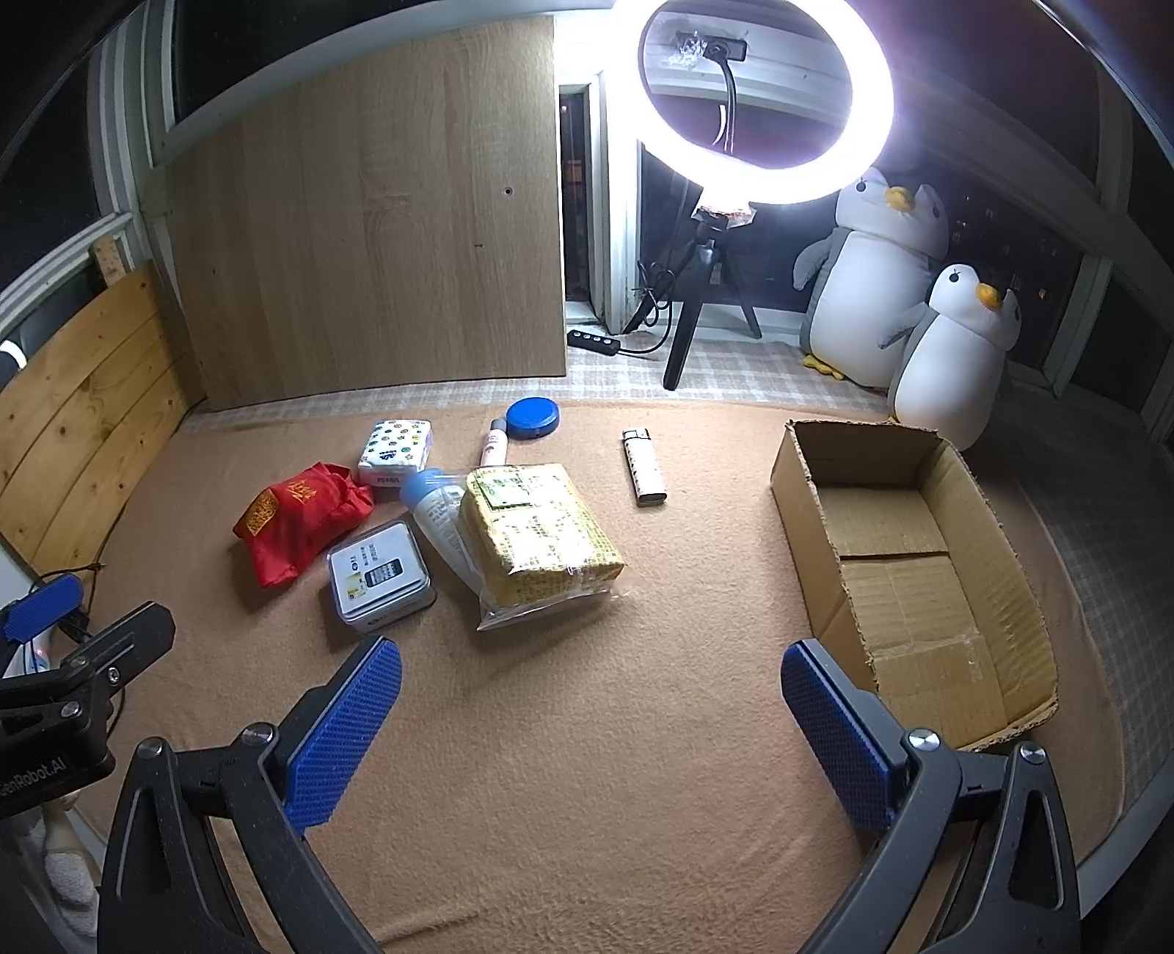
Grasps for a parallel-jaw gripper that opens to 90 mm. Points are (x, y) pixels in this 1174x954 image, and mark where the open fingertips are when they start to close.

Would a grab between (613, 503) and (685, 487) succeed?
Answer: Yes

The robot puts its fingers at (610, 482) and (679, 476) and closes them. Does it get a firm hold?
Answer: Yes

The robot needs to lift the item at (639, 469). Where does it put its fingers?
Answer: [[616, 469], [666, 465]]

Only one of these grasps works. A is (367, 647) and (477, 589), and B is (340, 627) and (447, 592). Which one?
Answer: B

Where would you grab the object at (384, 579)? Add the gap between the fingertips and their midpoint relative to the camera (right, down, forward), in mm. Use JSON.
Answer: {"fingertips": [[339, 626], [444, 583]], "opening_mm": 85, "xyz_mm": [-139, 68, 292]}

